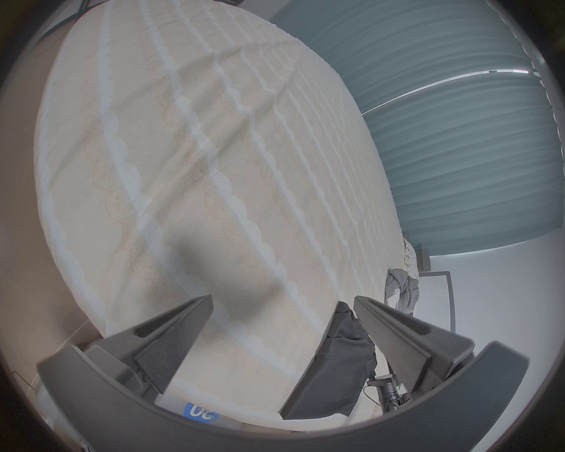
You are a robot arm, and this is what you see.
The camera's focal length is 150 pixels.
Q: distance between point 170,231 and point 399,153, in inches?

Roughly 66.6 in in a straight line.

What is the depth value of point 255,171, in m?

0.170 m or so.

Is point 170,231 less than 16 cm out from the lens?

yes

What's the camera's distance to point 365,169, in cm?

Looks like 52.4 cm.

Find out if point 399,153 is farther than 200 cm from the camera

no

